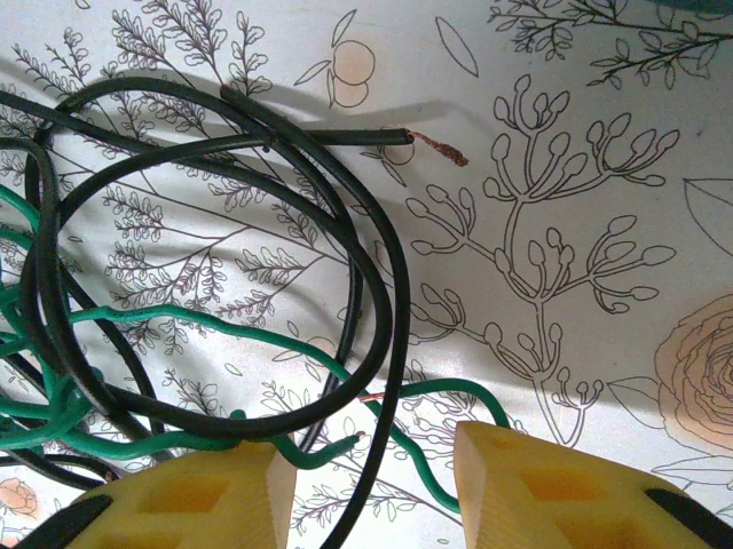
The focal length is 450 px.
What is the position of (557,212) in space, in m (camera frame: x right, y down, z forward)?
(0.039, -0.013, 0.093)

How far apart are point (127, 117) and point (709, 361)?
146mm

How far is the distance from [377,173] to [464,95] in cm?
2.4

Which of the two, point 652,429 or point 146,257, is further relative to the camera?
point 146,257

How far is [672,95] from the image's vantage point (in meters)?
0.08

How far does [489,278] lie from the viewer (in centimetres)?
10.1

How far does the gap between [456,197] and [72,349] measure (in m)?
0.08

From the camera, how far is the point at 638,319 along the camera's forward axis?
9.5 centimetres

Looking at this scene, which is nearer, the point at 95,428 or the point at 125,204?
the point at 125,204

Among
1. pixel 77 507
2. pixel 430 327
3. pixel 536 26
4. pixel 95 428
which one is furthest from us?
pixel 95 428

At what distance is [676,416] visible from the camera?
99mm

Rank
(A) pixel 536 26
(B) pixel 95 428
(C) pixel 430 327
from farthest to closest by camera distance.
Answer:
(B) pixel 95 428 → (C) pixel 430 327 → (A) pixel 536 26

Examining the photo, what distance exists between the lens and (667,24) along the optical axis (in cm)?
8.0

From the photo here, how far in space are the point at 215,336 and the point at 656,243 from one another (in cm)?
10.9

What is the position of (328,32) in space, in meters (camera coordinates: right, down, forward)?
(-0.009, -0.051, 0.094)

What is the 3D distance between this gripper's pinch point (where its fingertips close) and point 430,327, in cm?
3.0

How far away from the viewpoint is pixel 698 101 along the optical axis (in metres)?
0.08

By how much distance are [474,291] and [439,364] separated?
0.02 metres

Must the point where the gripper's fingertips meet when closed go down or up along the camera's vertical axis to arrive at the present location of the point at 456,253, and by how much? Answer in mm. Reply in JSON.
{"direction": "up", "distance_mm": 40}

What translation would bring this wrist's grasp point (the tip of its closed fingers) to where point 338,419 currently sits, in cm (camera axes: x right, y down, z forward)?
(-1.0, 0.4, 2.8)

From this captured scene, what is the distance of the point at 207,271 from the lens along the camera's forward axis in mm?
118

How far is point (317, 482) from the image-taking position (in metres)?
0.13

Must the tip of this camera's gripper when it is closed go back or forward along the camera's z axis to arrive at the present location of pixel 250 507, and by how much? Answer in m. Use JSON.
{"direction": "back", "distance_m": 0.030}

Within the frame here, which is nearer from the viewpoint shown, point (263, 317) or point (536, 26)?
point (536, 26)

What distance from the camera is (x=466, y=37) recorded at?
88 mm

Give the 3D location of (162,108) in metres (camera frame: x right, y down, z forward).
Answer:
(-0.051, -0.040, 0.108)

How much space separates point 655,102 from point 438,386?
75mm
